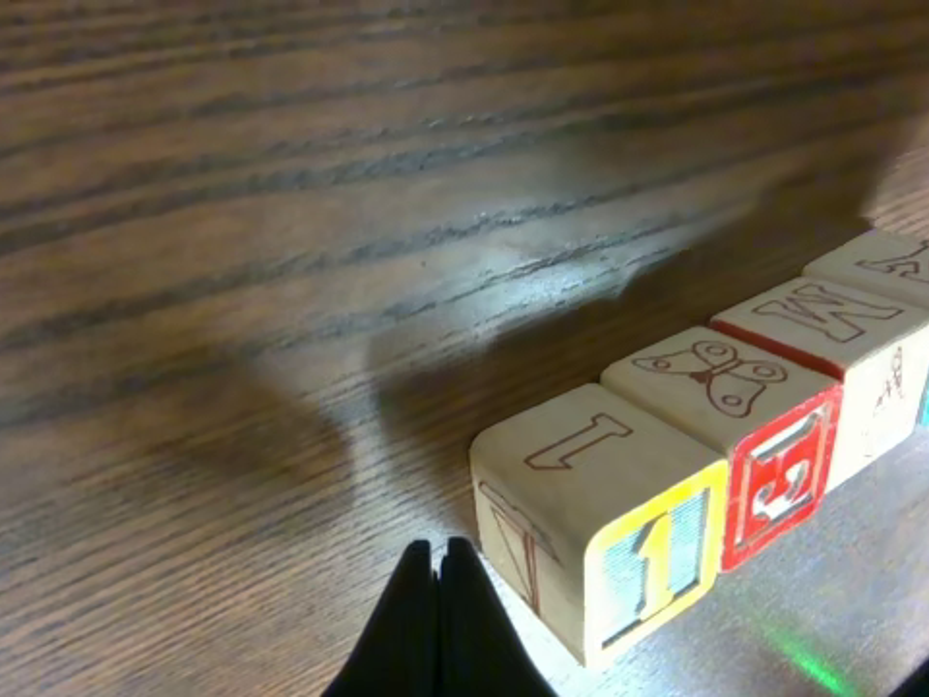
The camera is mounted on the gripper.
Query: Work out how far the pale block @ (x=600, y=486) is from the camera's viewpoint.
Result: I'd estimate 0.095 meters.
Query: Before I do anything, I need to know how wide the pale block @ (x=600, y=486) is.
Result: I'd say 0.044 meters.
